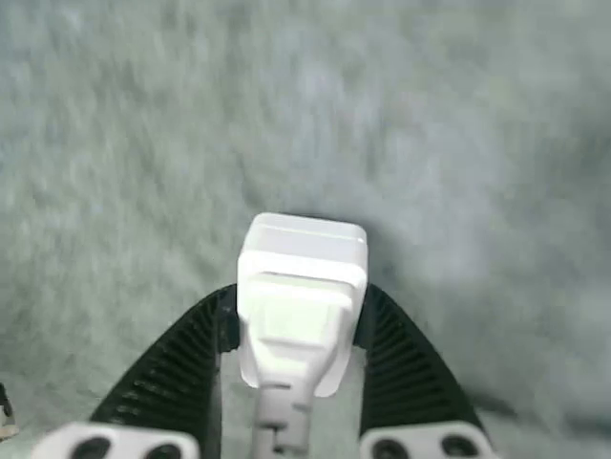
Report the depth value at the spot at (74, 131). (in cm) About 11.9 cm from the camera.
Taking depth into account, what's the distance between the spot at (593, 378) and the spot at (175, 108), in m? It comes to 0.145 m.
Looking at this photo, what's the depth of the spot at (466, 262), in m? Its depth is about 0.119 m.
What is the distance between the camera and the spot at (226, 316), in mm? Around 113 mm.
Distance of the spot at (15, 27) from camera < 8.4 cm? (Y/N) N.
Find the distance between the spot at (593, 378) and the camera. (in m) Depth: 0.133 m.
